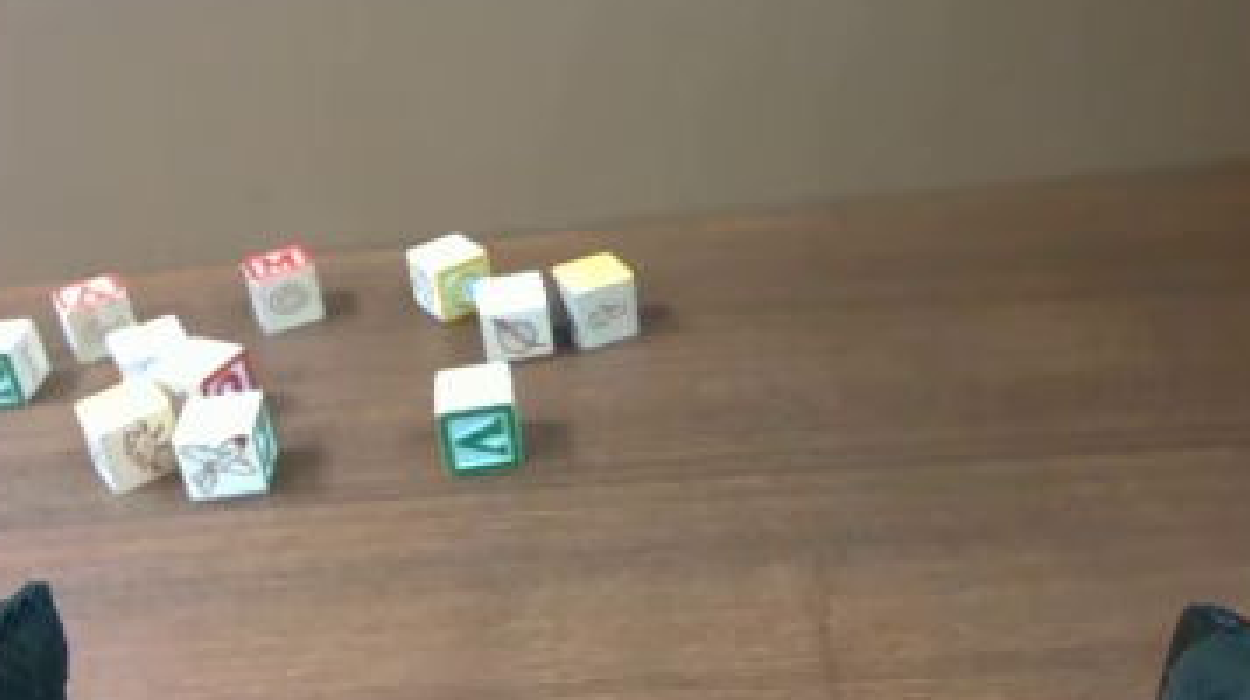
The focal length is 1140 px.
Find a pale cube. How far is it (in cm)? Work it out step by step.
Location: (222, 435)
Edge pixels: (177, 451), (275, 439)
Apparent size = √((275 − 177)² + (451 − 439)²) = 99 px
Real size ≈ 3.6 cm
Depth = focal length × real size / apparent size = 1140 × 3.6 / 99 = 41.5 cm
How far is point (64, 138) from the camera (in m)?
0.615
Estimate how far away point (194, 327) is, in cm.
57.6
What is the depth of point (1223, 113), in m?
0.633
